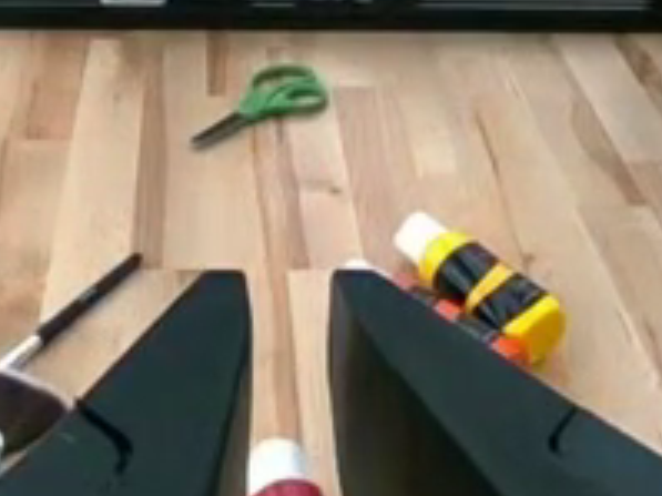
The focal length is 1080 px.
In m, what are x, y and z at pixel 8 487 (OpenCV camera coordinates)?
(-0.019, 0.014, 0.063)

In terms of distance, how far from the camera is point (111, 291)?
574 mm

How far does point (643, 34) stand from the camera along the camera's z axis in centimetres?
84.2

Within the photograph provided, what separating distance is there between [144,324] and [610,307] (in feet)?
0.81

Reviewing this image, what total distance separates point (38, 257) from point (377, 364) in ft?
1.74

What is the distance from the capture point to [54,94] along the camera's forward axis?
0.72 meters

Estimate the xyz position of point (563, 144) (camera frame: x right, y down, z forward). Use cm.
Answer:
(14.8, -6.8, 71.7)

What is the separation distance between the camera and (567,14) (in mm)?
836

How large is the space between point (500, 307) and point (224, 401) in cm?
48.1

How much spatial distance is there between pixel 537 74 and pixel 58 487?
753mm

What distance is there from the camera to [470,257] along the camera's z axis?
1.879 ft

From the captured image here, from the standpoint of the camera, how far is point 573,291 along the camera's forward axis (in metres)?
0.60

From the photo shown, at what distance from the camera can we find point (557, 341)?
552mm

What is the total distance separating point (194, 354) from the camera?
8.5 cm

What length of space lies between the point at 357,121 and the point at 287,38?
0.12m

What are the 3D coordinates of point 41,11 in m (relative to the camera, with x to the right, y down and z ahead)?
(-0.220, -0.179, 0.787)

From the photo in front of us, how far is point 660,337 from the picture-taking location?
58.2 cm
